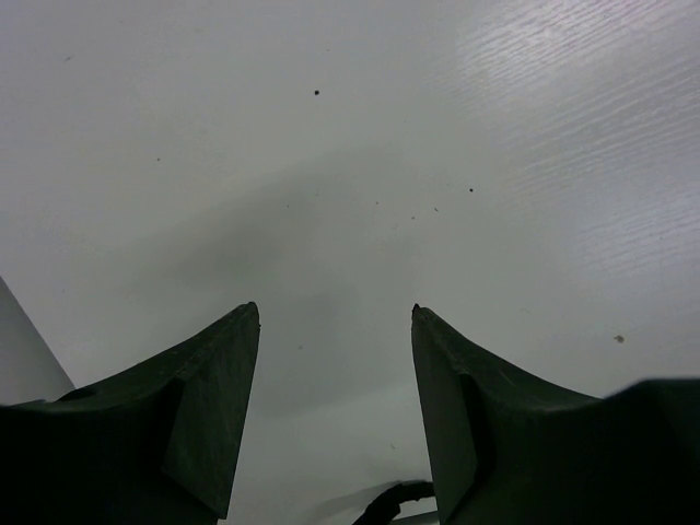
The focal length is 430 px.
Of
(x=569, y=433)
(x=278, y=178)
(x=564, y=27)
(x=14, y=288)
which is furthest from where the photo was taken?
(x=14, y=288)

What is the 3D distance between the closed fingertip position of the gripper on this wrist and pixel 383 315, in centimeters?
10.1

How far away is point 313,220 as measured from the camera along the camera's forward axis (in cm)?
23.6

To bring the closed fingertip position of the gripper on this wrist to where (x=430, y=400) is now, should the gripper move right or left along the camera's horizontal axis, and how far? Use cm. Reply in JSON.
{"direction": "right", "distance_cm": 2.7}

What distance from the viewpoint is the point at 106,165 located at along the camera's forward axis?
24.4 centimetres

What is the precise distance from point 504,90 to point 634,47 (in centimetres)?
5.7

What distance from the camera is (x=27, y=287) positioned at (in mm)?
280

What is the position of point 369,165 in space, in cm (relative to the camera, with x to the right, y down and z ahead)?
(0.8, -5.0, 22.2)

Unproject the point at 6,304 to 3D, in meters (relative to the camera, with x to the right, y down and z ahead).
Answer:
(-0.255, 0.031, 0.311)

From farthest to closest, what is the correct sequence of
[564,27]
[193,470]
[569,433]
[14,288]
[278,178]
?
1. [14,288]
2. [278,178]
3. [564,27]
4. [193,470]
5. [569,433]

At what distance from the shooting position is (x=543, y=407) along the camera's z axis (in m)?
0.06

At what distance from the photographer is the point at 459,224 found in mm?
225

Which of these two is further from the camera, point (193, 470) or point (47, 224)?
point (47, 224)

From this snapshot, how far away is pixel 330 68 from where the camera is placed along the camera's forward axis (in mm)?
210

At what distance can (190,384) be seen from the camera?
3.41 inches

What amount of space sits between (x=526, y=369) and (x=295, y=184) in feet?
0.55

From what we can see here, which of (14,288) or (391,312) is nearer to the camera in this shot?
(391,312)

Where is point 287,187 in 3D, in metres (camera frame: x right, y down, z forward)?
(-0.036, -0.041, 0.232)

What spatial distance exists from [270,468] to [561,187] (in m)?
0.26

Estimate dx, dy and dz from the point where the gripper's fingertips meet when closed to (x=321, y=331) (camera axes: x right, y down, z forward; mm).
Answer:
(-13, 23, 107)

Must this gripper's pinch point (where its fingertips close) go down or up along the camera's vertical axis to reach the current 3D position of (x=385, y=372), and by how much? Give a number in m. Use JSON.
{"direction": "down", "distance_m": 0.047}

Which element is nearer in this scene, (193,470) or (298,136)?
(193,470)

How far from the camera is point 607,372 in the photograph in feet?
0.78

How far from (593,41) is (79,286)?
1.041 feet

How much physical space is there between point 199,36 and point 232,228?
99mm

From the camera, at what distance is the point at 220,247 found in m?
0.25

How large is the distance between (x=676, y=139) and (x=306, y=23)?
18.3 cm
